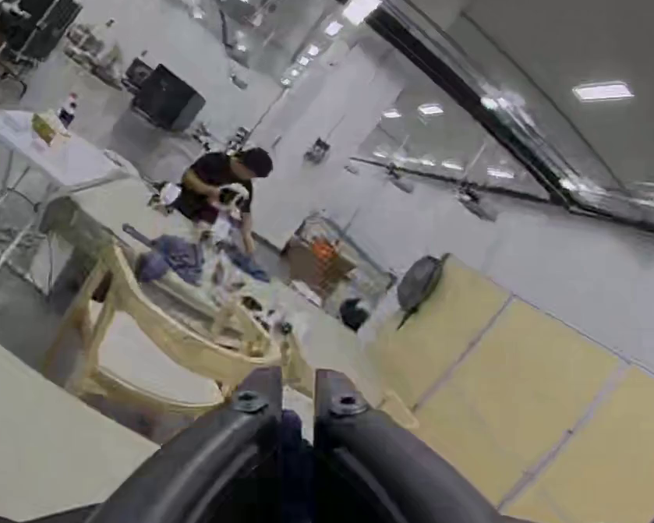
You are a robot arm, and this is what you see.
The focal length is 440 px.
Q1. the depth at the spot at 390,65? [meters]
A1. Roughly 6.44 metres.

Q2. the depth at the spot at 49,38? [meters]
A2. Roughly 5.14 metres.

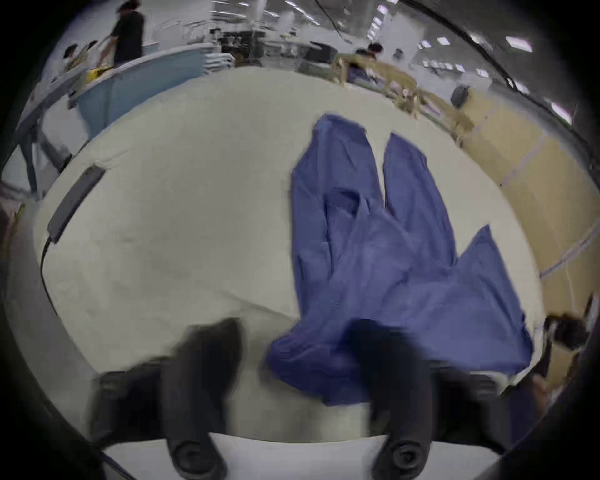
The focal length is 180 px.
Q3. the depth at the spot at 373,104? [meters]
A3. Roughly 0.47 metres.

Q4. the depth at the spot at 316,101? [meters]
A4. Roughly 0.34 metres.

